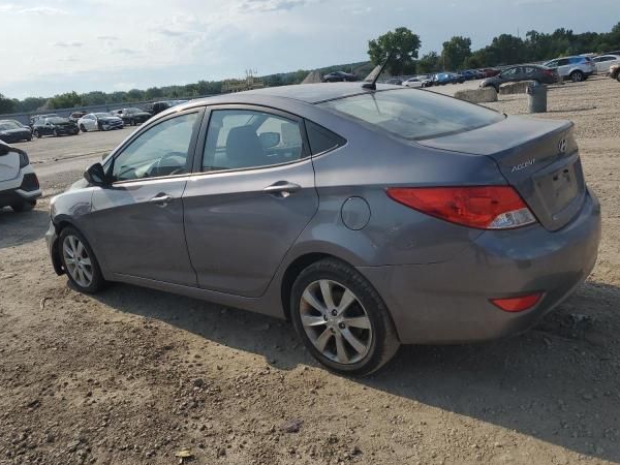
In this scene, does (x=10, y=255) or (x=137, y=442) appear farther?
(x=10, y=255)

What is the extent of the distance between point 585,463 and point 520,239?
105 centimetres

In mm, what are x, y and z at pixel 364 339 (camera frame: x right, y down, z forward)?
(313, 616, 3314)

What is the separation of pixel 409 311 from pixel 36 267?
4.92m

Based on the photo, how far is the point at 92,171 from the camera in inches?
189

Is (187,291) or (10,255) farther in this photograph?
(10,255)

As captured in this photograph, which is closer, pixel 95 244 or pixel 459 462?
pixel 459 462

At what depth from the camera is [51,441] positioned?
3.16m

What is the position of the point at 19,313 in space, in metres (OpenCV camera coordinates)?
(-2.57, 0.72, 5.05)

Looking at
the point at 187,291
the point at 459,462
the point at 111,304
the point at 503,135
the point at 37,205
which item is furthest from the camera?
the point at 37,205

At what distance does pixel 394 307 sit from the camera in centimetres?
308

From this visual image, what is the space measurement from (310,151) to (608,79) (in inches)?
1602

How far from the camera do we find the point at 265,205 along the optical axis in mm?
3516

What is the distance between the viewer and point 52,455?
9.99 feet

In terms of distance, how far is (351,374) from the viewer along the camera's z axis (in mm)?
3442

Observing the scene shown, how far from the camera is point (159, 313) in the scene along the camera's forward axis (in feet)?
15.7

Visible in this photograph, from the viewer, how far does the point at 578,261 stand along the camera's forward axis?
10.2 ft

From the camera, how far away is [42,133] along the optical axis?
43.4 m

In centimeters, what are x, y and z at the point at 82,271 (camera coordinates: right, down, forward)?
(-209, 36, 525)

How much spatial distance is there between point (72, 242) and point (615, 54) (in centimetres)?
5172

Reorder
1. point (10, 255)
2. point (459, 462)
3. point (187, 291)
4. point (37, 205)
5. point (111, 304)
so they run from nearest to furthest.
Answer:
point (459, 462), point (187, 291), point (111, 304), point (10, 255), point (37, 205)

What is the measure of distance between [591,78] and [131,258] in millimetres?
44778

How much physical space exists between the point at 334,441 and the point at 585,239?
1.75 m
